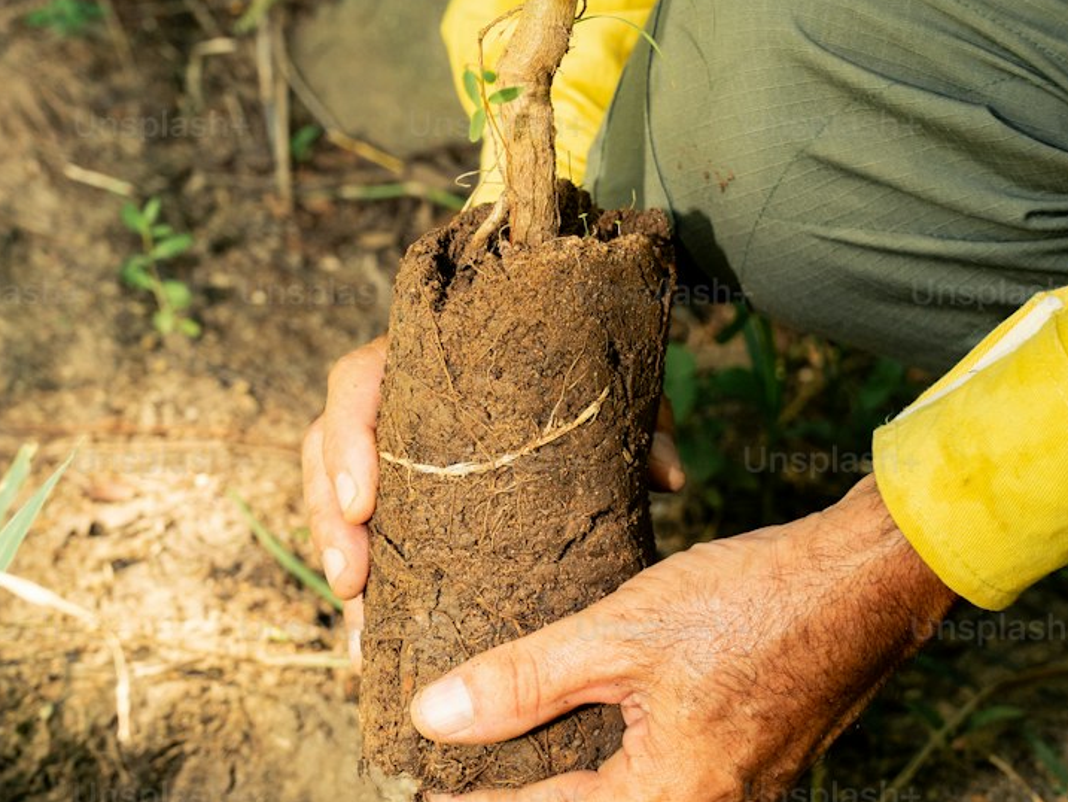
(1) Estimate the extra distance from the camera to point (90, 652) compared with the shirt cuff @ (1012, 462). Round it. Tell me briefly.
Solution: Compared with the shirt cuff @ (1012, 462), point (90, 652) is farther from the lens by 0.23 meters.
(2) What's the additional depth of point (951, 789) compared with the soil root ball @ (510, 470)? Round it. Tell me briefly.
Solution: From the camera, point (951, 789) is more distant than the soil root ball @ (510, 470) by 0.14 meters.
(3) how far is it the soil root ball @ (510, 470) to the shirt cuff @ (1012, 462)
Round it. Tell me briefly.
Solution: As the crow flies, the soil root ball @ (510, 470) to the shirt cuff @ (1012, 462) is 0.17 meters.
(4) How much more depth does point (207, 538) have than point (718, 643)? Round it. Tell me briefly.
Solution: Point (207, 538) is more remote from the camera than point (718, 643) by 0.28 meters.
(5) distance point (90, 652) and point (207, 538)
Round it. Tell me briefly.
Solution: Taking depth into account, point (90, 652) and point (207, 538) are 0.08 meters apart.
